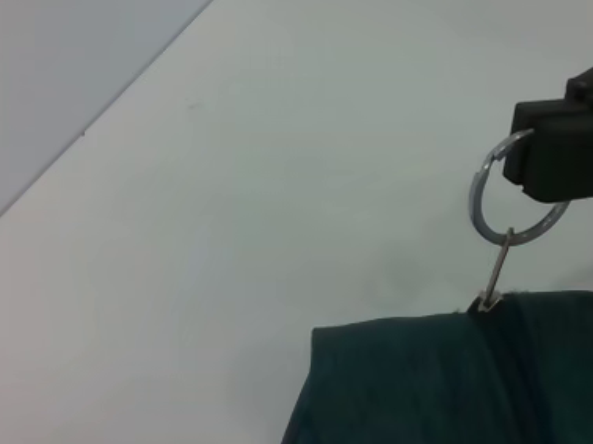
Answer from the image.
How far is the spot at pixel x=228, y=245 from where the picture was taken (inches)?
19.3 inches
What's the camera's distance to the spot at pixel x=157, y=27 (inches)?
22.7 inches
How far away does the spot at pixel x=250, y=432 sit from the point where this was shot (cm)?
42.0 centimetres
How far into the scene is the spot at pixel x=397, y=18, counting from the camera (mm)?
611 millimetres
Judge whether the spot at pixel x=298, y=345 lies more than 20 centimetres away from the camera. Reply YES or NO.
YES
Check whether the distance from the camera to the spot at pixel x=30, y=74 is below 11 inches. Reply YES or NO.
NO
